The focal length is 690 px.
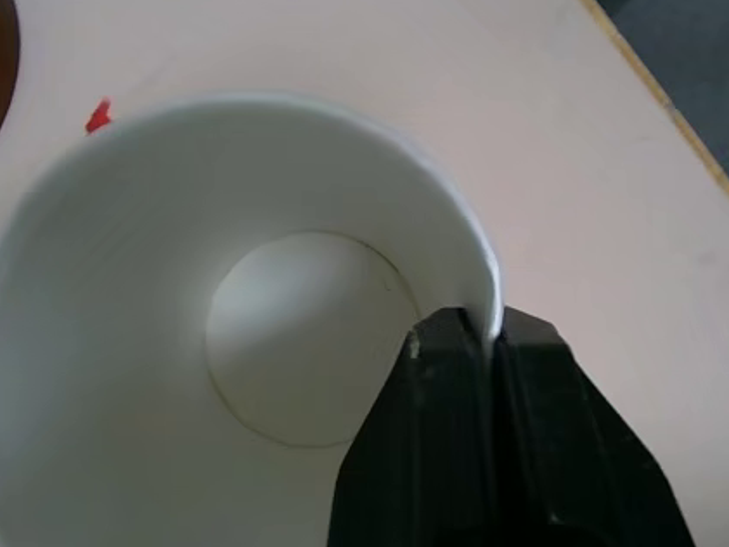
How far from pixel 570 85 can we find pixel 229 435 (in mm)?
122

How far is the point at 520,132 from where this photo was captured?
0.18 metres

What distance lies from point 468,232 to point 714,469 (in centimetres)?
11.4

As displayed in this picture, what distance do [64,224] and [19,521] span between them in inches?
1.49

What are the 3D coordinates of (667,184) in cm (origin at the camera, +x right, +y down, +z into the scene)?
(7.6, -2.3, 16.8)

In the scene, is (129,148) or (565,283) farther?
(565,283)

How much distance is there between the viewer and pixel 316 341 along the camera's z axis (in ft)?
0.48

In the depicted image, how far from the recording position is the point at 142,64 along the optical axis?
0.675 feet

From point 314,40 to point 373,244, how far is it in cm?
7.9

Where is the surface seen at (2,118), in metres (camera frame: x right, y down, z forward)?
(-0.111, -0.048, 0.214)

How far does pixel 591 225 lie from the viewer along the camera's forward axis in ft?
0.56

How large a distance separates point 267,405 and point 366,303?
3.0 centimetres

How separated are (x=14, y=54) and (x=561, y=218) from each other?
17.2 centimetres

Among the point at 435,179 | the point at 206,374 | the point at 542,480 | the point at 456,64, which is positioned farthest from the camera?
the point at 456,64

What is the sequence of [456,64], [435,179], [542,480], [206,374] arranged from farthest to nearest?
1. [456,64]
2. [206,374]
3. [435,179]
4. [542,480]

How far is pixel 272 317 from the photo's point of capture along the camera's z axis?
0.14m

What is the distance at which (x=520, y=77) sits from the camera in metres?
0.18

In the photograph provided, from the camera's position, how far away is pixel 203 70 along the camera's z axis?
0.657ft

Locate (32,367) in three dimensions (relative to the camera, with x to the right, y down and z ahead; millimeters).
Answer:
(-45, 13, 93)

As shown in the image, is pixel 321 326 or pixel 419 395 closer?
pixel 419 395

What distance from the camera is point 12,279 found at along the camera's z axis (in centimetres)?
8.8

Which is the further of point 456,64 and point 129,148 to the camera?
point 456,64

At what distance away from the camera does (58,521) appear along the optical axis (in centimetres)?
9.0
